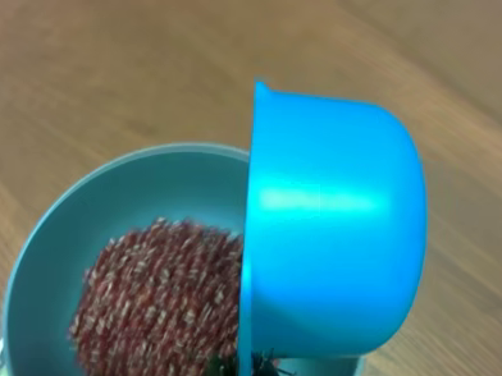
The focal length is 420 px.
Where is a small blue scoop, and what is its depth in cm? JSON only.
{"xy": [337, 206], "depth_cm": 9.7}
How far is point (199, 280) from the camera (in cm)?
24.2
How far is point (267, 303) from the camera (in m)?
0.099
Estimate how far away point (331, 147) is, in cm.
10.2
